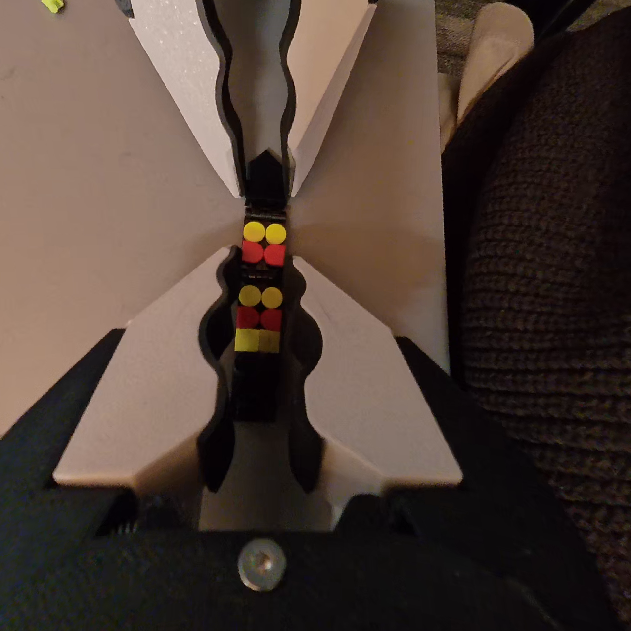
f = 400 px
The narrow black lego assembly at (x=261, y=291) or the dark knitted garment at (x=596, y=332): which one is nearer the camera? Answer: The dark knitted garment
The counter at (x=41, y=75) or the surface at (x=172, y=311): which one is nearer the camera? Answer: The surface at (x=172, y=311)
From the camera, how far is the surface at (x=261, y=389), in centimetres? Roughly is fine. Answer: 14 cm
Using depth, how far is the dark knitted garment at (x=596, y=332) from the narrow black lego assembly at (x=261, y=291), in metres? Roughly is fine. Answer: 0.10 m
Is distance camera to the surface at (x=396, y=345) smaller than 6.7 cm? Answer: No
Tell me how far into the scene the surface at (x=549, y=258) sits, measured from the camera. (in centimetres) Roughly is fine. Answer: 14 cm
